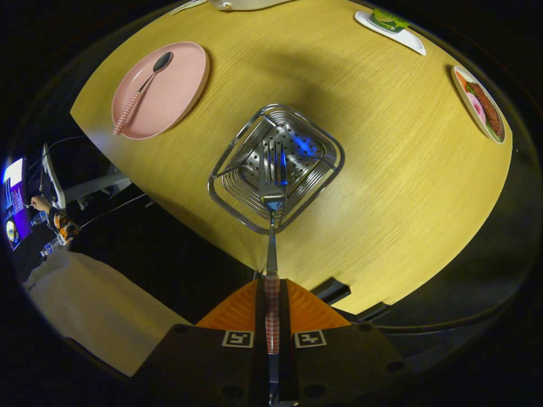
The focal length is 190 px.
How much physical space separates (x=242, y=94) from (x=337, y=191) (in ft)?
0.584

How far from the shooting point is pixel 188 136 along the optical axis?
214mm

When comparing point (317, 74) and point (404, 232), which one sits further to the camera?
point (404, 232)

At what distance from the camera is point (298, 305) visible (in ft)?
0.314

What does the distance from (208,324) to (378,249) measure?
238mm

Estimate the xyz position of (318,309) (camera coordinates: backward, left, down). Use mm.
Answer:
(-89, -27, 71)

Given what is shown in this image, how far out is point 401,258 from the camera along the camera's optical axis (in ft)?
0.728

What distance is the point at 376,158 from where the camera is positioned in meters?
0.186

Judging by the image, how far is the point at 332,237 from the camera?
227 millimetres

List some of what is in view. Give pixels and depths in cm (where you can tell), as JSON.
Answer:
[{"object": "white dish", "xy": [405, 40]}, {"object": "wire cutlery holder", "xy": [224, 192]}, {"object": "white cloth", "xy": [94, 305]}, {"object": "pink plate", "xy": [179, 96], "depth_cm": 19.1}, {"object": "metal fork", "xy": [272, 186], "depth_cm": 17.2}, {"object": "spoon", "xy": [163, 62]}]

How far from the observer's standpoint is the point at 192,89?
0.608ft

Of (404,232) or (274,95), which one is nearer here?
(274,95)

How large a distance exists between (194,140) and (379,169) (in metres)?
0.233

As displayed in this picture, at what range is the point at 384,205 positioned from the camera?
0.662ft

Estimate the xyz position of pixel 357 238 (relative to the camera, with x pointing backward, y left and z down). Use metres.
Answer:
(-0.223, -0.114, 0.053)

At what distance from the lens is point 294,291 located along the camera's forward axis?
0.372 ft

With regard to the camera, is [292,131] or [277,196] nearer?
[277,196]

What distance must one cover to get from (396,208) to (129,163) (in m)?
0.416
